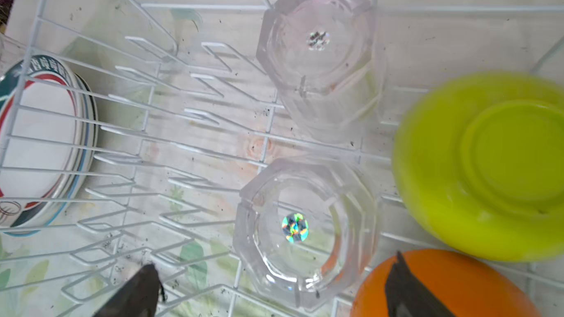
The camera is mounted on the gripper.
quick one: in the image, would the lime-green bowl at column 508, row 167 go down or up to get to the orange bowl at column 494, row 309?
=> down
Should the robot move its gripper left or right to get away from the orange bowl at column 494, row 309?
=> left
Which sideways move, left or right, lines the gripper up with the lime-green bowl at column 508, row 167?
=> right
